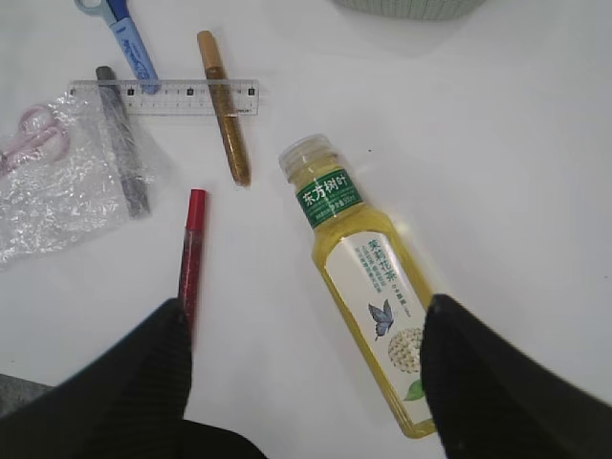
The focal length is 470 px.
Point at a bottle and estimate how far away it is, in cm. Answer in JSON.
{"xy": [381, 292], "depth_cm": 29.3}
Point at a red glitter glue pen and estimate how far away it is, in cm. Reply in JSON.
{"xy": [194, 229], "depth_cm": 36.7}
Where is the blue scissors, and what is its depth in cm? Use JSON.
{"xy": [126, 32], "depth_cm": 39.8}
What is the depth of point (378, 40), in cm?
37.1
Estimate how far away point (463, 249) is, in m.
0.35
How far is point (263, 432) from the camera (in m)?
0.36
